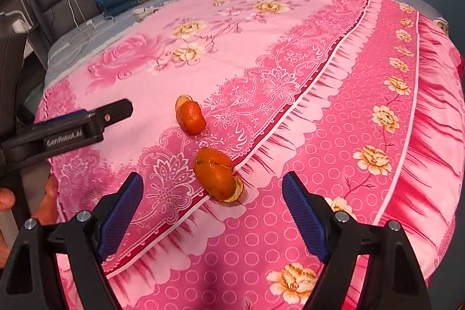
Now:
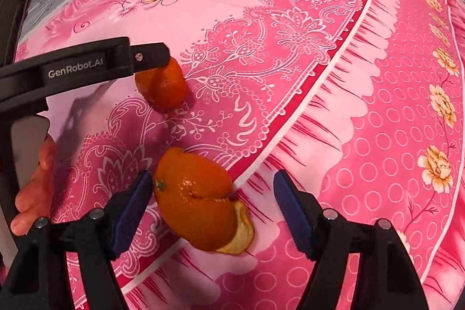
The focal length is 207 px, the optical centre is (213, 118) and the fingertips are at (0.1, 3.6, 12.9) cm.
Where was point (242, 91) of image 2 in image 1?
[240, 122]
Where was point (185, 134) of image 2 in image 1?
[207, 145]
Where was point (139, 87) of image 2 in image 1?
[178, 120]
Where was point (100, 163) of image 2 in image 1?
[155, 162]
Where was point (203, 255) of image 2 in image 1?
[216, 206]
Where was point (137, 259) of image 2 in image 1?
[177, 212]
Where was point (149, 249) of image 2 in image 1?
[185, 205]
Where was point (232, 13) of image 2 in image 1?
[236, 73]
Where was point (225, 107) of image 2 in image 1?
[230, 131]
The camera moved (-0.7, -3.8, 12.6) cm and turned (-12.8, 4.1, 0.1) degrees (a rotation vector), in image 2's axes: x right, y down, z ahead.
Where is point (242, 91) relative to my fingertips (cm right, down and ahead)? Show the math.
Same point in image 1: (240, 122)
Lens distortion: small
Corrected for the turn = (240, 122) rotated by (12.8, -4.1, -0.1) degrees = (225, 75)
Parallax in x = 225 - 242 = -17 px
Pixels from centre = 225 - 213 = 12 px
Depth = (focal length · move right - pixels from centre · move ahead) / parallax = (207 · (-0.7) - 12 · 12.6) / (-17) = (-144.9 - 151.2) / (-17) = -296.1 / (-17) = 17.4 cm
Right of the camera = (x - centre x) · depth / focal length = (242 - 213) · 17.4 / 207 = 2.4 cm
Down from the camera = (y - centre y) · depth / focal length = (91 - 118) · 17.4 / 207 = -2.3 cm
Offset = (right, down, depth) - fingertips = (2.4, -2.3, 17.4) - (0.1, 3.6, 12.9) = (2.3, -5.9, 4.5) cm
Is that point where the fingertips would close? no
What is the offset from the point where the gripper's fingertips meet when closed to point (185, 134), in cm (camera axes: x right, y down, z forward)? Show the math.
Same point in image 1: (207, 145)
Lens distortion: small
Corrected for the turn = (207, 145) rotated by (12.8, -4.1, -0.1) degrees = (192, 99)
Parallax in y = 99 - 134 = -35 px
Pixels from centre = 99 - 118 = -19 px
Depth = (focal length · move down - pixels from centre · move ahead) / parallax = (207 · (-3.8) - (-19) · 12.6) / (-35) = (-786.6 - (-239.4)) / (-35) = -547.2 / (-35) = 15.6 cm
Right of the camera = (x - centre x) · depth / focal length = (185 - 213) · 15.6 / 207 = -2.1 cm
Down from the camera = (y - centre y) · depth / focal length = (134 - 118) · 15.6 / 207 = 1.2 cm
Offset = (right, down, depth) - fingertips = (-2.1, 1.2, 15.6) - (0.1, 3.6, 12.9) = (-2.2, -2.4, 2.7) cm
Is that point where the fingertips would close? no
